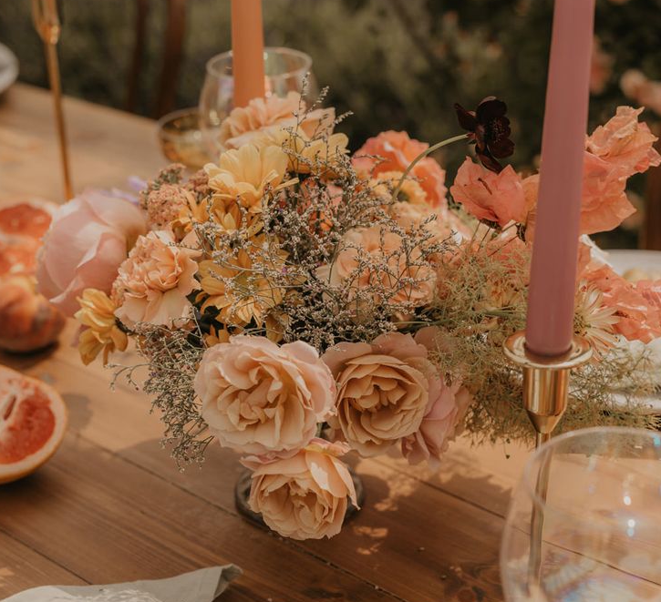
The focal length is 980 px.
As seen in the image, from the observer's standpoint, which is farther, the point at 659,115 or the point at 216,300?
the point at 659,115

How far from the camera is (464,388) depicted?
0.78 m

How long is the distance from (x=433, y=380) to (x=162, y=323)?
8.5 inches

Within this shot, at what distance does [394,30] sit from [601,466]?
3167 millimetres

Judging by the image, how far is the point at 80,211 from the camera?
0.87 meters

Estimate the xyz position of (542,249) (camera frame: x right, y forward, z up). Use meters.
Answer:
(0.12, 0.57, 0.03)

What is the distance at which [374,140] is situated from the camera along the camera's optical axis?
0.97 meters

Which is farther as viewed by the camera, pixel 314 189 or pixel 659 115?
pixel 659 115

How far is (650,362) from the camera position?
77cm

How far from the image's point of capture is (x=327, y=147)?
0.80m

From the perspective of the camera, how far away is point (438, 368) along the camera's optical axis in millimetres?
756

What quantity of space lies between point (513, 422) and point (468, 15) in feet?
8.62

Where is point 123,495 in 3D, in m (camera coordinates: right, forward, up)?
(-0.20, 0.95, -0.19)

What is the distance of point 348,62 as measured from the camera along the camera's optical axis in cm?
359

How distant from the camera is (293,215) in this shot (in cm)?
75

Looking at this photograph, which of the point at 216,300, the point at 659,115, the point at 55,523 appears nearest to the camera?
the point at 216,300

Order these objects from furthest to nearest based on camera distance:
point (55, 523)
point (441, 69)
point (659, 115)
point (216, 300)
1. point (441, 69)
2. point (659, 115)
3. point (55, 523)
4. point (216, 300)

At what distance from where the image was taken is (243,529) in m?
0.90

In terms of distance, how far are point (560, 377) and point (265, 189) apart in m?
0.30

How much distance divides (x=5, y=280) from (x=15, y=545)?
1.34 feet

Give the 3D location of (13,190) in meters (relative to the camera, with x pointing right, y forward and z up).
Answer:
(-0.52, 1.59, 0.18)

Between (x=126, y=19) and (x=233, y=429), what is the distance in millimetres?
3700

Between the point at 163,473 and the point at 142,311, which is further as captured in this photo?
the point at 163,473
